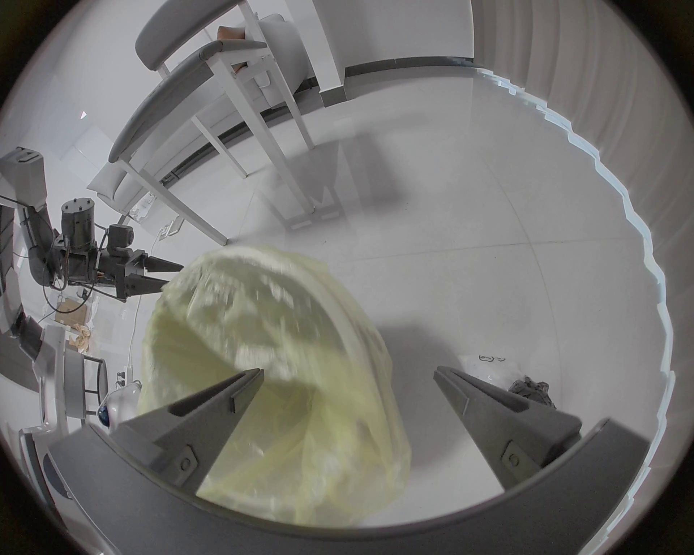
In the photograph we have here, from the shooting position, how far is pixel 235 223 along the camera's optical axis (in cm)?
60.0

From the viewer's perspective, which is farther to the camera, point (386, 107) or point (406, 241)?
point (386, 107)

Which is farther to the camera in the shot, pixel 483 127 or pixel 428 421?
pixel 483 127

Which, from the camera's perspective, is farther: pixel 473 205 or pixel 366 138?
pixel 366 138

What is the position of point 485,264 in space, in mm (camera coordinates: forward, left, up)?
(326, -282, 28)

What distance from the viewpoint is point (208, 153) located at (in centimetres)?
118.2

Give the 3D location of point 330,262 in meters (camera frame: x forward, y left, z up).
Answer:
(0.426, 0.038, 0.037)

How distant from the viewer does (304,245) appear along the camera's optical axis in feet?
1.522

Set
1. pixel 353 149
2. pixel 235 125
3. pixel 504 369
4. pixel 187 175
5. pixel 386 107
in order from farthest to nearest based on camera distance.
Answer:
pixel 187 175 → pixel 235 125 → pixel 386 107 → pixel 353 149 → pixel 504 369

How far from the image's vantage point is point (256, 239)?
1.741 feet

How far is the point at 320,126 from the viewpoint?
0.732 m

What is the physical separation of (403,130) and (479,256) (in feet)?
1.809

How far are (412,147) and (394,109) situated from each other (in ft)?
1.200

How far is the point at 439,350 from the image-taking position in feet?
0.972

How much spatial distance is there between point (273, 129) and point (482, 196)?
1.165m

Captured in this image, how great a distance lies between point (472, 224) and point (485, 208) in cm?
6.7

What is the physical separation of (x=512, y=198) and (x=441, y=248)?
266 mm

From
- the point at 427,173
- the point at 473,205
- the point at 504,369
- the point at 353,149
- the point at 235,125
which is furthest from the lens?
the point at 235,125

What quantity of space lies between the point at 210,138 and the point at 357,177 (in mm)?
607

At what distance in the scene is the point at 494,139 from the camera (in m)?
0.447

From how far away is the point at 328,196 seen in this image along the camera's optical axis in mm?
511

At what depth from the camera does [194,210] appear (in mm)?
777

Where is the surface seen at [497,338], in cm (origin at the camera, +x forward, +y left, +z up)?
(27.2, -27.1, -10.9)
